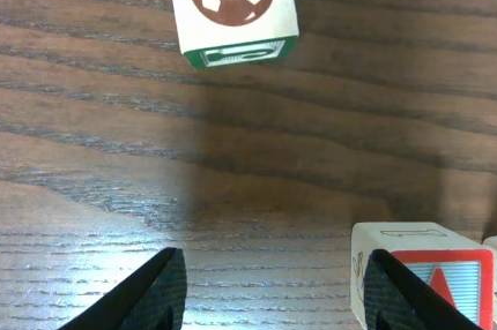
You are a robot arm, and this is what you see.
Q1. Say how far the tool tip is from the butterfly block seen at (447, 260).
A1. 4.7 centimeters.

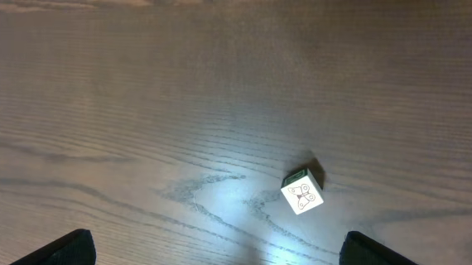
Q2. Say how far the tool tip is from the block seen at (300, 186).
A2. 18.1 centimeters.

